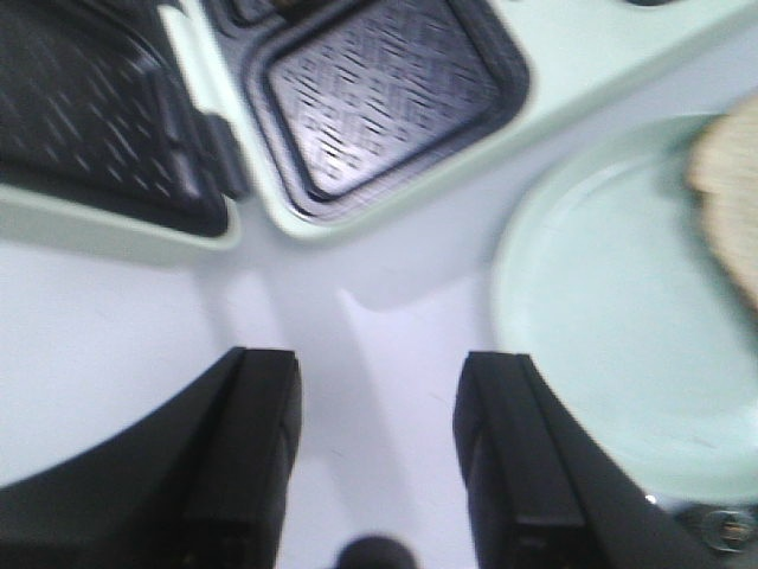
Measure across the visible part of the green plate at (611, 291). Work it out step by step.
True size: about 16.6 cm
Opposite edges: (586, 151), (665, 494)
Apparent size = sqrt((665 - 586)^2 + (494 - 151)^2) = 352 px
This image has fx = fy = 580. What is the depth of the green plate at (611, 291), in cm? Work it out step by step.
Depth = focal length * true size / apparent size = 580 * 16.6 / 352 = 27.4 cm
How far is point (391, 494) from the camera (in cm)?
31.3
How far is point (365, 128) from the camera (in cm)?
30.3
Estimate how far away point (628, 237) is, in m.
0.303
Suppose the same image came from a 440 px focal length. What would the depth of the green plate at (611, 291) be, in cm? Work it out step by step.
Depth = focal length * true size / apparent size = 440 * 16.6 / 352 = 20.8 cm
